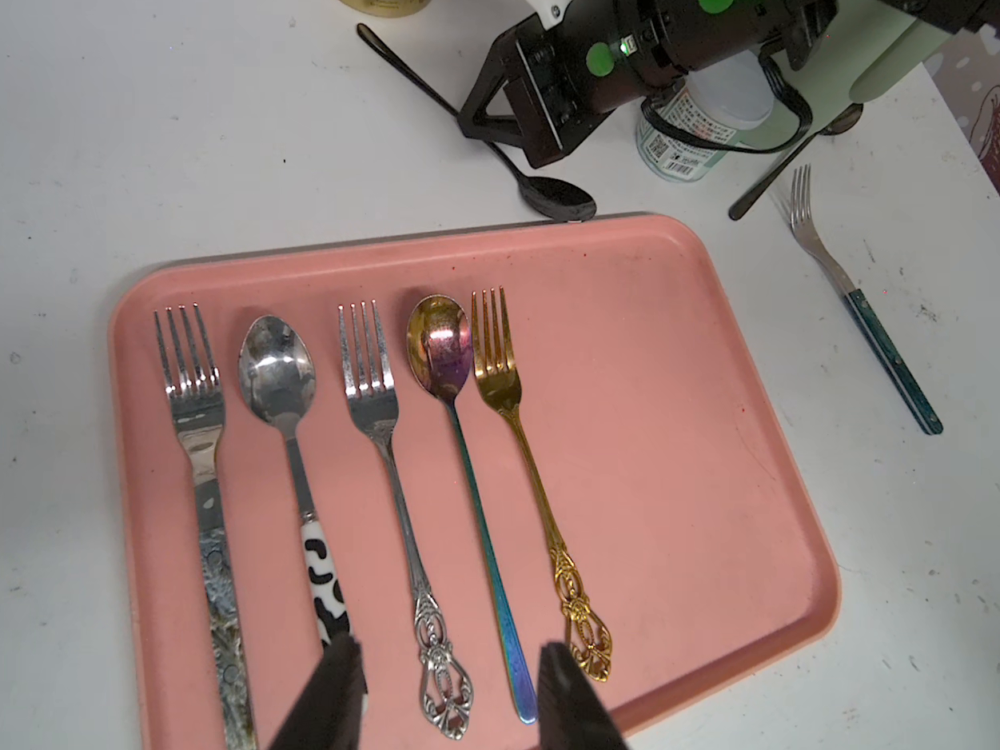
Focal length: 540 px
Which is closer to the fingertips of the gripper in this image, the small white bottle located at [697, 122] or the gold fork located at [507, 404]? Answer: gold fork
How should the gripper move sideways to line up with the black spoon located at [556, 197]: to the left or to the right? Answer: right
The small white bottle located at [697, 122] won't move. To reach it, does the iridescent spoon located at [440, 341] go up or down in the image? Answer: up
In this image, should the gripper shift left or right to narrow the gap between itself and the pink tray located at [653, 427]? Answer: right
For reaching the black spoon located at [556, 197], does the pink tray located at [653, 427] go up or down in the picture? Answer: up
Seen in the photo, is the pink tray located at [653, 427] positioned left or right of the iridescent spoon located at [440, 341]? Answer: right
